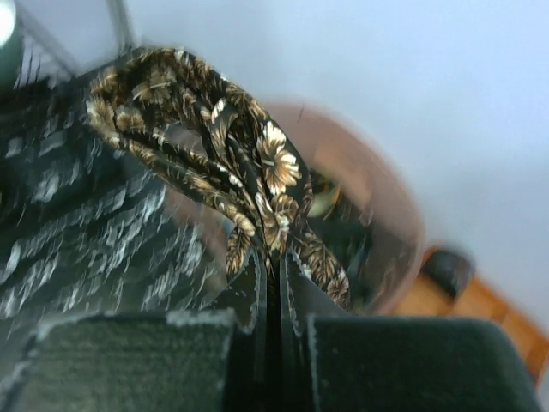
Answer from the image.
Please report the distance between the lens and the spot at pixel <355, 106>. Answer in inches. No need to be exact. 22 inches
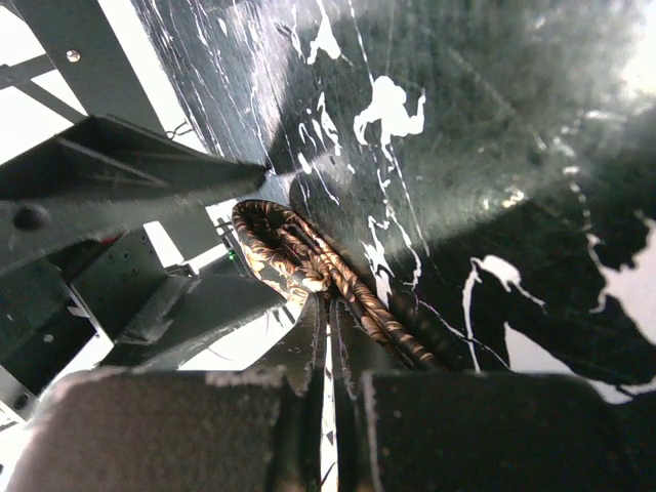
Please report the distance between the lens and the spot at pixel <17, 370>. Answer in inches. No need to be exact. 6 inches
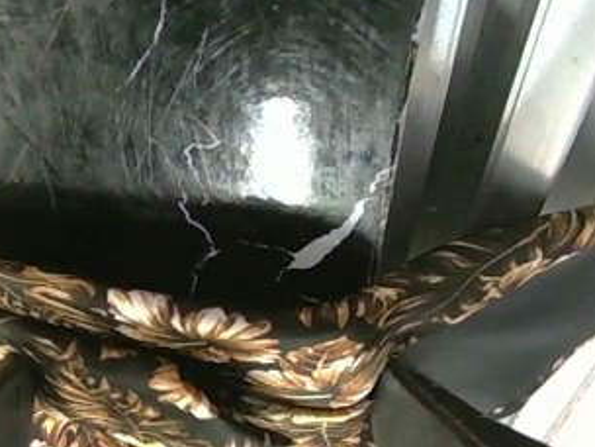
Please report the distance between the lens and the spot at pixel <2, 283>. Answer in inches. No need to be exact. 4 inches
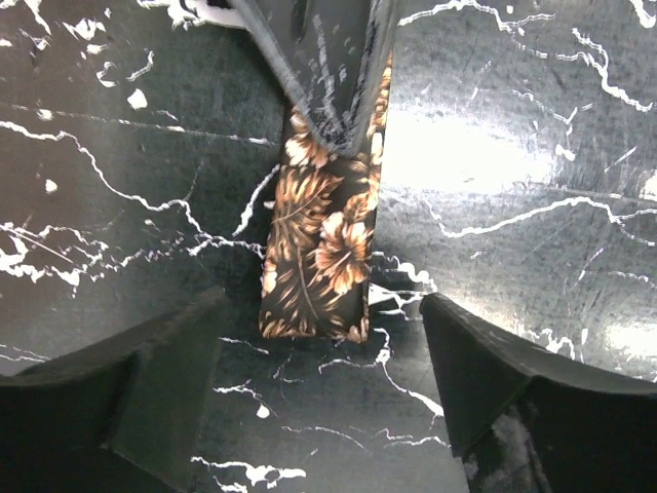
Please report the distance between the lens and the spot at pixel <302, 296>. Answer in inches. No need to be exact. 5 inches
